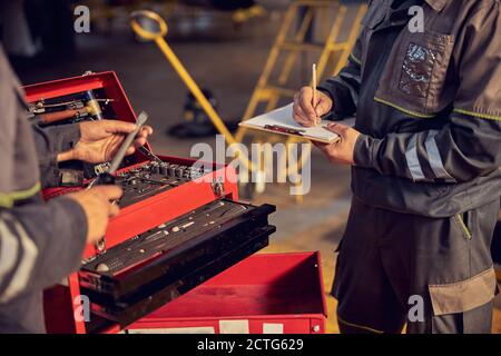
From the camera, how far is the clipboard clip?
7.7 feet.
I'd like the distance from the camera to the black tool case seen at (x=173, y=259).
6.4 feet.
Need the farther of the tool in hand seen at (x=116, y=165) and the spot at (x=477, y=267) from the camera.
The spot at (x=477, y=267).
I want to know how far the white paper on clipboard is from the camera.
7.9 feet.
